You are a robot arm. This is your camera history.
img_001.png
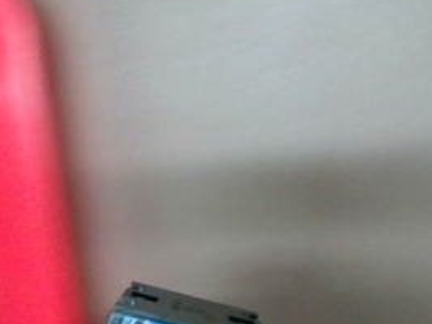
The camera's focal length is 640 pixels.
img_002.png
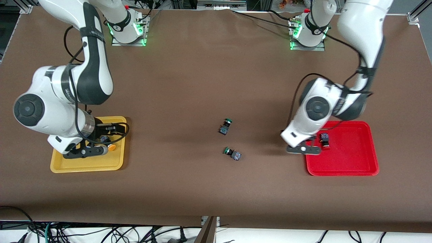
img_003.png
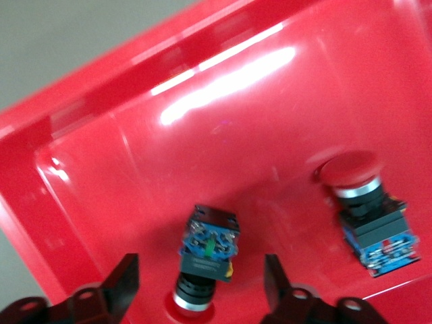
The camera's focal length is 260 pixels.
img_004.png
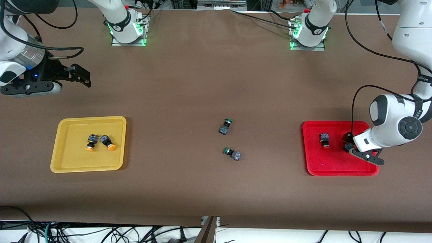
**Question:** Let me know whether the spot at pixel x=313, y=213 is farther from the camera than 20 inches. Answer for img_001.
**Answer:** nope

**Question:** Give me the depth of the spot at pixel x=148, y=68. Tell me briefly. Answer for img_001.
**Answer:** Estimated at 10.4 inches.

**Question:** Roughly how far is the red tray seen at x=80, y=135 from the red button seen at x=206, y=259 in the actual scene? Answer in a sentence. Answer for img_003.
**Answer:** That's roughly 4.9 inches.

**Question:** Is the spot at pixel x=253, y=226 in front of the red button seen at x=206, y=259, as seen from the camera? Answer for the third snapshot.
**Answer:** nope

